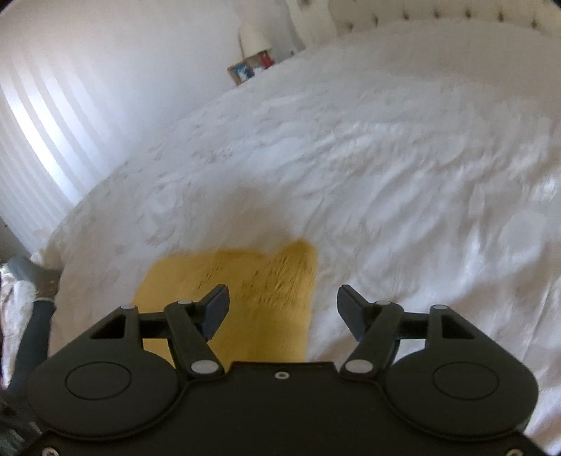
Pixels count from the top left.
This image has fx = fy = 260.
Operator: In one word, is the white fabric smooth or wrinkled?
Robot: Wrinkled
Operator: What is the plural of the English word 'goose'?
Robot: The plural of 'goose' is 'geese'.
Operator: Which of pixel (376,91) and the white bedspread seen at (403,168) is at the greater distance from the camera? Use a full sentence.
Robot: For pixel (376,91) versus the white bedspread seen at (403,168), the deeper object is pixel (376,91).
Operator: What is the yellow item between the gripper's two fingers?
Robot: It is a piece of yellow cloth that looks like a garment.
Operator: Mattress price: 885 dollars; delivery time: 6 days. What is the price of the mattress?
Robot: The mattress costs 885 dollars.
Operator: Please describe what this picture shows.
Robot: A black two-fingered gripper is held over a crumpled yellow cloth lying on a wrinkled white bed covering.
